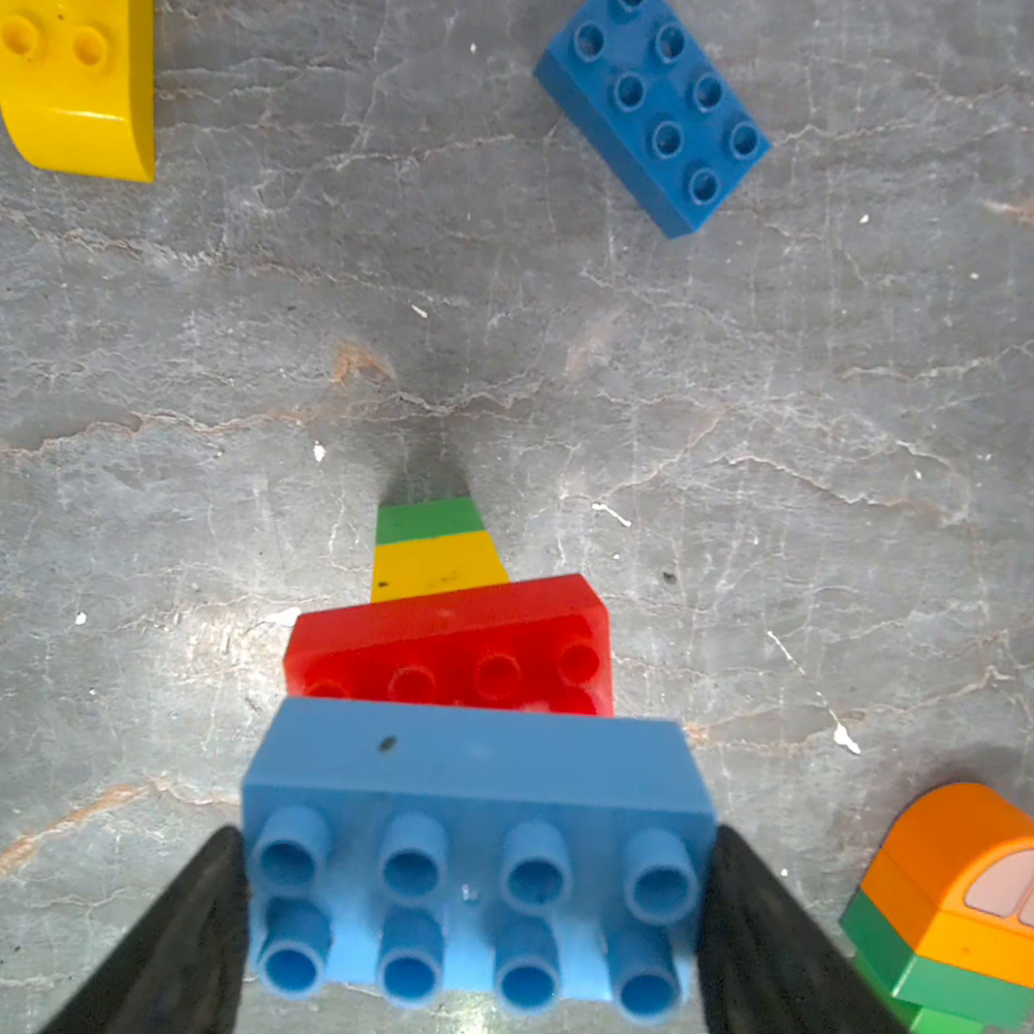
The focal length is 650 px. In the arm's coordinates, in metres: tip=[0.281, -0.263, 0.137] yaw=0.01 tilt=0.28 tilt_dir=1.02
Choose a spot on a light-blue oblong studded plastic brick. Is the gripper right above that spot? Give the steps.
Light-blue oblong studded plastic brick: at (470, 767)
Where the gripper would land: (474, 850)
Gap right in the image ≈ -0.001 m
Gap up in the image ≈ 0.014 m
Image right, in the arm's axes = (cos(yaw), sin(yaw)) = (cos(0.01), sin(0.01)) = (1.000, 0.010)
Image up, in the arm's axes = (-sin(yaw), cos(yaw)) = (-0.010, 1.000)
Move = gap right × image right + gap up × image up = -0.001 × (1.000, 0.010) + 0.014 × (-0.010, 1.000) = (-0.001, 0.014) m
Goal = tip + move = (0.281, -0.263) + (-0.001, 0.014) = (0.280, -0.249) m
Distance to move = √((-0.001)² + 0.014²) = 0.014 m
Lined up (within 0.02 m)? 0.014 < 0.02, so yes
